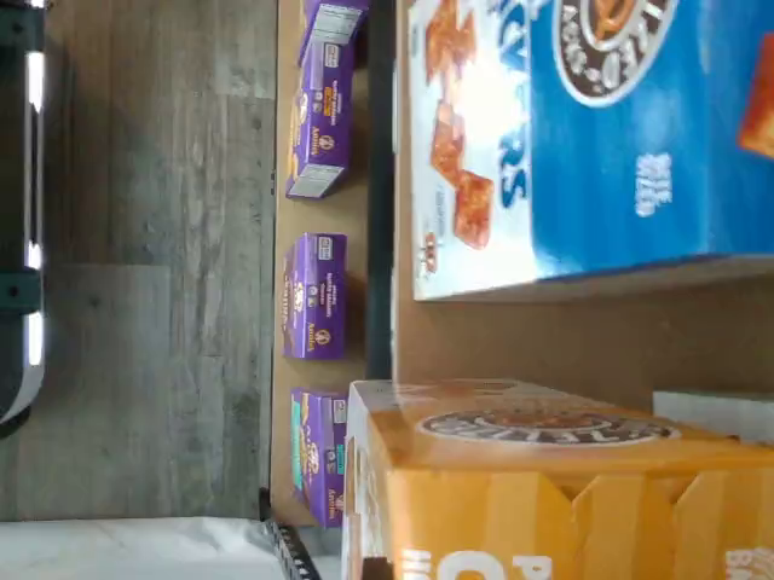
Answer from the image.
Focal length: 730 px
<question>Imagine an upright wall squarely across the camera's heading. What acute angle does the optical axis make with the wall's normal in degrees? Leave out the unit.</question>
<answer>76</answer>
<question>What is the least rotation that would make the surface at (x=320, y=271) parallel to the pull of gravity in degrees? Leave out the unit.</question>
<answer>81</answer>
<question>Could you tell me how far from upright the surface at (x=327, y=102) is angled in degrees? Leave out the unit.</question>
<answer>84</answer>
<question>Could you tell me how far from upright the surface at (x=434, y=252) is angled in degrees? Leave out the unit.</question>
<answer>0</answer>
